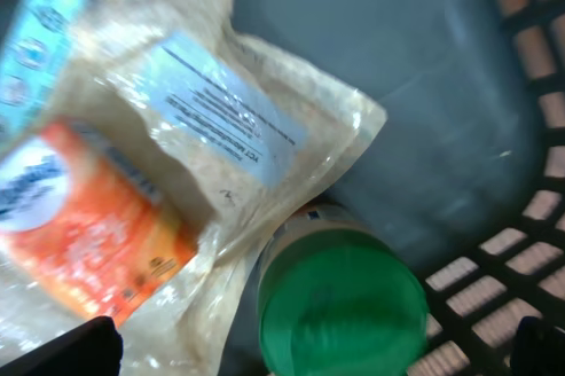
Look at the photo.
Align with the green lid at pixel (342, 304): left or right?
right
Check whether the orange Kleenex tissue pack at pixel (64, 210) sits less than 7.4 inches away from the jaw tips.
yes
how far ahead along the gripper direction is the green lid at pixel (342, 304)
around 3.4 centimetres
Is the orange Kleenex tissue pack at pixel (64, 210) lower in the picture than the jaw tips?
no
